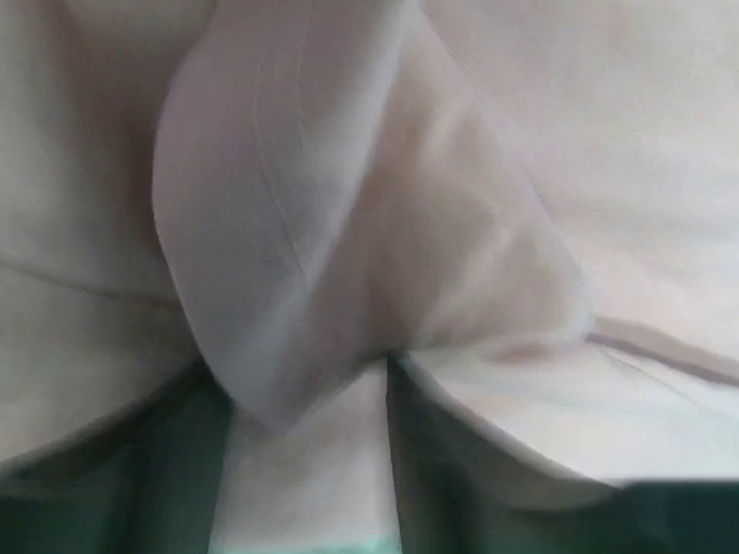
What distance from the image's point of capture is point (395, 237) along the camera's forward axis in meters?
0.126

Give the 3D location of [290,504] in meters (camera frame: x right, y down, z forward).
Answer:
(-0.022, 0.062, 0.164)

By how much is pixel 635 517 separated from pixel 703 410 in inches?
9.74

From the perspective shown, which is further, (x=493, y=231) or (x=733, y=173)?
(x=733, y=173)

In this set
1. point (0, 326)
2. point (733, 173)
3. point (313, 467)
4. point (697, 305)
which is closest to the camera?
point (0, 326)

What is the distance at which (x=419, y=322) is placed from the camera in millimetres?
133

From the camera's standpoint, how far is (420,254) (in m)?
0.128

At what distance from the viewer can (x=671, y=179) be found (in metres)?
0.183

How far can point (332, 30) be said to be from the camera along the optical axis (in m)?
0.093

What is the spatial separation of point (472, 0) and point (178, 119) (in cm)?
7.0

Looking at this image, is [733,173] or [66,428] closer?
[66,428]

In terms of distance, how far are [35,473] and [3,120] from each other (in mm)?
60

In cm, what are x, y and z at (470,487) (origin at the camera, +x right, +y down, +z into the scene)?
(1.1, 2.4, 6.9)

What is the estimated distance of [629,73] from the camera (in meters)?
0.156

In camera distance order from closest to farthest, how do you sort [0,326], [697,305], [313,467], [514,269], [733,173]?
[0,326], [514,269], [313,467], [733,173], [697,305]

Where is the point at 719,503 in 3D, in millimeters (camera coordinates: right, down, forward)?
(19, 12, 34)

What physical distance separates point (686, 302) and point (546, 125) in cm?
10.9

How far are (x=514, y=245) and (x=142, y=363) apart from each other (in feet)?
0.277

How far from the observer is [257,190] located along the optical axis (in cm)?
9.9

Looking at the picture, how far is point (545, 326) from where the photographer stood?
143mm

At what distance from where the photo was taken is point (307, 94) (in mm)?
95

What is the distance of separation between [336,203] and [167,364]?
2.29 inches

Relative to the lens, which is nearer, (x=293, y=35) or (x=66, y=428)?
(x=293, y=35)
